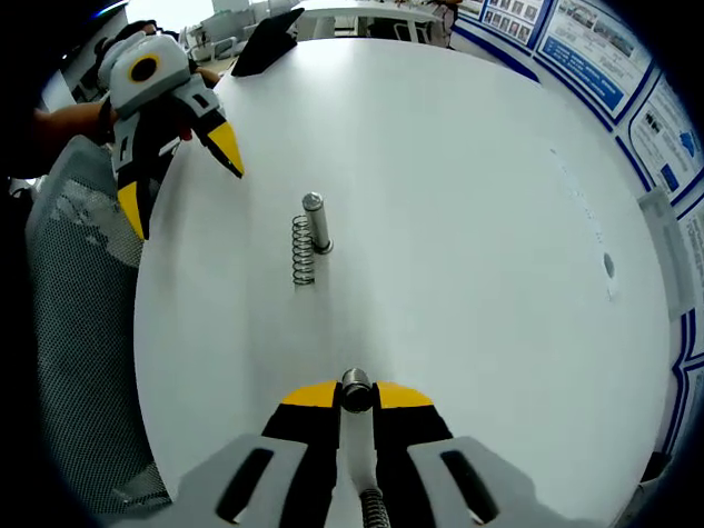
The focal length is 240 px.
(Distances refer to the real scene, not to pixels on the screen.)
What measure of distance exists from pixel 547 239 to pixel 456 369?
0.178 m

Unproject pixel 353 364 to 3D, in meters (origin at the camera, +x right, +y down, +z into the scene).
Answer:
(0.001, 0.067, 0.148)

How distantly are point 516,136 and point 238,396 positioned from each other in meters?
0.461

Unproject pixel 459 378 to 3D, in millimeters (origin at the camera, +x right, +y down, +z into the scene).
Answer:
(78, 83, 144)

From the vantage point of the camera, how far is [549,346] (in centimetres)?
15.0

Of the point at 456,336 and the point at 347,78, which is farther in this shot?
the point at 347,78

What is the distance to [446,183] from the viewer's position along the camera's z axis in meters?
0.206

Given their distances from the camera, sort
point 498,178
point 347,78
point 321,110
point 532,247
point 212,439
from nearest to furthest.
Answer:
point 212,439
point 532,247
point 498,178
point 321,110
point 347,78

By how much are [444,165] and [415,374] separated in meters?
0.199

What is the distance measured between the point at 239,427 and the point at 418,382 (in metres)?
0.135

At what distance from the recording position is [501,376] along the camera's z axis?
143 millimetres

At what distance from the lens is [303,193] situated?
0.644 feet

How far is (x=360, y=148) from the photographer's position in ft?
0.718

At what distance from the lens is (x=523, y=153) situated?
240mm

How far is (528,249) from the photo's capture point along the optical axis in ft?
0.603

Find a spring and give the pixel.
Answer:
[374,509]

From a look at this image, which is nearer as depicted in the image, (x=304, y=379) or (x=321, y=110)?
(x=304, y=379)

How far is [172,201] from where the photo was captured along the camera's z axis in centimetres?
19.6
